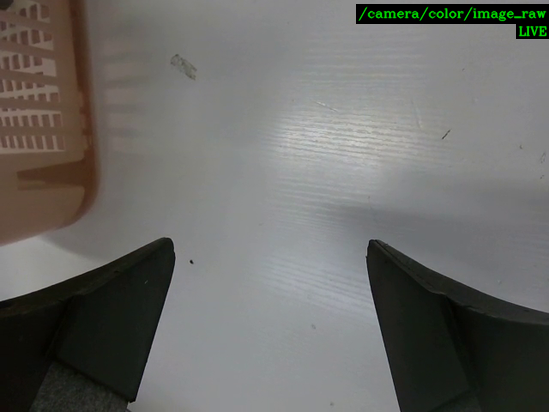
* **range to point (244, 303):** 0.280 m
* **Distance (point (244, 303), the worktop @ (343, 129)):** 0.161 m
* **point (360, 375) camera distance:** 0.237 m
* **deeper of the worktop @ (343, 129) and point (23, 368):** The worktop @ (343, 129)
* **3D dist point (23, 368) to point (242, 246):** 0.208 m
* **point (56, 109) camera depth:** 0.302 m
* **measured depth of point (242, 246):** 0.271 m
